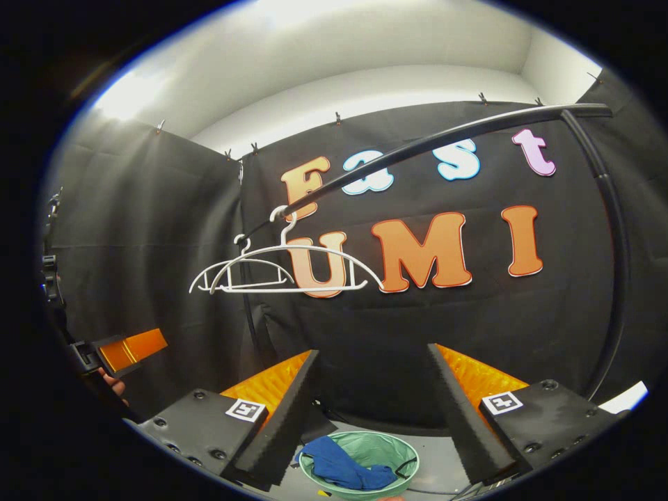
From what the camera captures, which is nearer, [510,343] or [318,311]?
[510,343]

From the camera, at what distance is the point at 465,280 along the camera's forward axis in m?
0.708

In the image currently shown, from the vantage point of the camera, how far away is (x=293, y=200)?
110.7 centimetres

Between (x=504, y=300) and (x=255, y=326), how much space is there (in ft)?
4.105

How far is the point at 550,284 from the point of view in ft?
1.788

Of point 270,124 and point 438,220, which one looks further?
point 270,124

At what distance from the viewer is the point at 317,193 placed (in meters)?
0.369

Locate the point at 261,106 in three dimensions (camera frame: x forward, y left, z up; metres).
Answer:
(2.000, 0.922, 1.868)

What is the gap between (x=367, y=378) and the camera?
3.089ft

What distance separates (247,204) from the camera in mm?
1271

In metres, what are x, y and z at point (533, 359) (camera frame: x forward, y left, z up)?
(0.538, -0.800, -0.519)

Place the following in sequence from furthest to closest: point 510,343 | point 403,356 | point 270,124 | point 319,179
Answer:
1. point 270,124
2. point 319,179
3. point 403,356
4. point 510,343

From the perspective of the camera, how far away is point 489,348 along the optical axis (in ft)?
2.131

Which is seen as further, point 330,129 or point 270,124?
point 270,124

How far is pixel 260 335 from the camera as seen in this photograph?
3.860ft

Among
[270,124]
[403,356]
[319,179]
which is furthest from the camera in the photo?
[270,124]

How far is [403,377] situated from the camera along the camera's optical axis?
0.859 metres

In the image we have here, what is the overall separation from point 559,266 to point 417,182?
715mm

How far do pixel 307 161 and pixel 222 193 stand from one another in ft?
1.865

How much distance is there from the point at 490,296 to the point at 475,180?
51.8 cm

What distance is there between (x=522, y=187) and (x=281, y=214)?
883 millimetres

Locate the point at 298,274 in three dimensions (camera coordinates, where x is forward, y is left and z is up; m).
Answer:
(1.100, 0.177, -0.134)

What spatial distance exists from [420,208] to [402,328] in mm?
569
